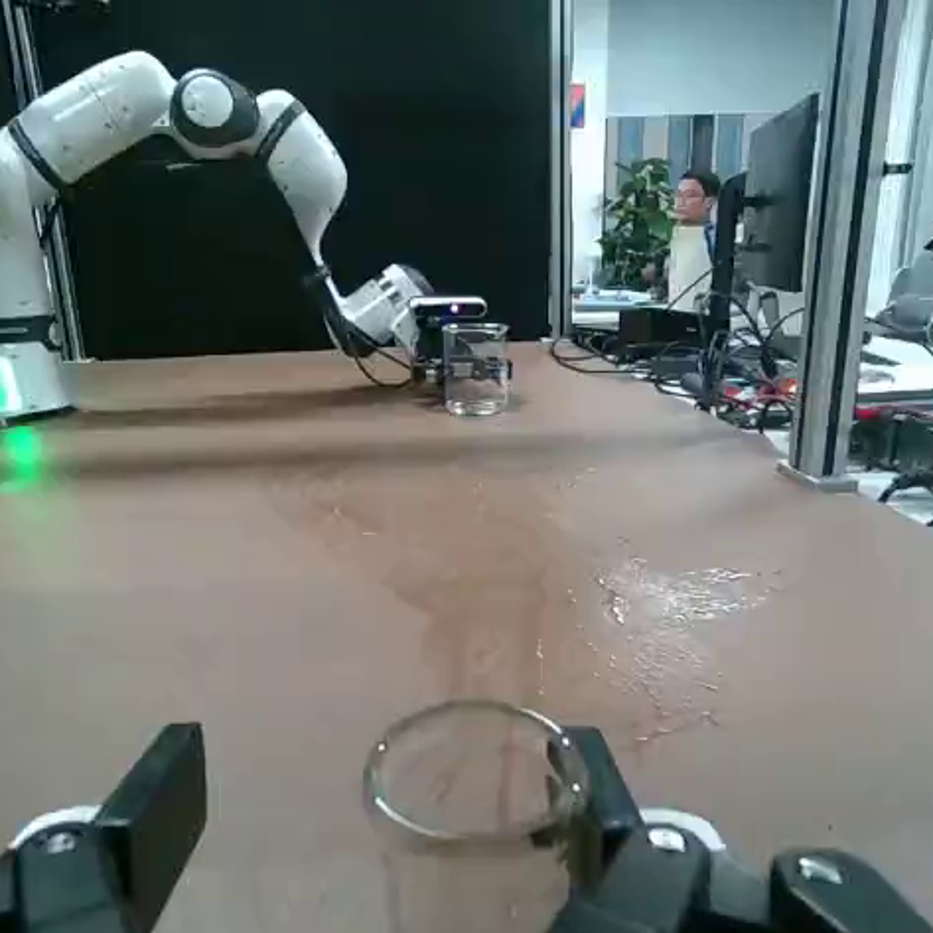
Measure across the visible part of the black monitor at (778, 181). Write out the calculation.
Real size: about 31.1 cm
Opposite edges: (768, 287), (786, 110)
Apparent size = sqrt((786 - 768)^2 + (287 - 110)^2) = 178 px
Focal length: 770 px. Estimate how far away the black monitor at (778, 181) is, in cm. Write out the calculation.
Distance from the camera = focal length * real size / apparent size = 770 * 31.1 / 178 = 134.5 cm
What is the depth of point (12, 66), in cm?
159.9
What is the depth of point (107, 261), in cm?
177.3
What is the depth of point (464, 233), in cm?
177.4
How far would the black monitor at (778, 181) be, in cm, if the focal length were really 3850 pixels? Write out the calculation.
Distance from the camera = focal length * real size / apparent size = 3850 * 31.1 / 178 = 672.7 cm
